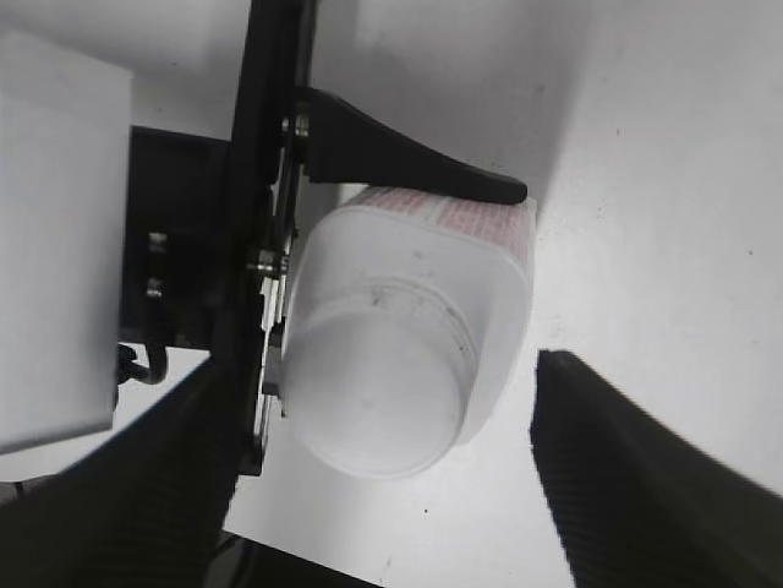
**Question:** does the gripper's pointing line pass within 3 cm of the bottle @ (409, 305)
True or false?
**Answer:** True

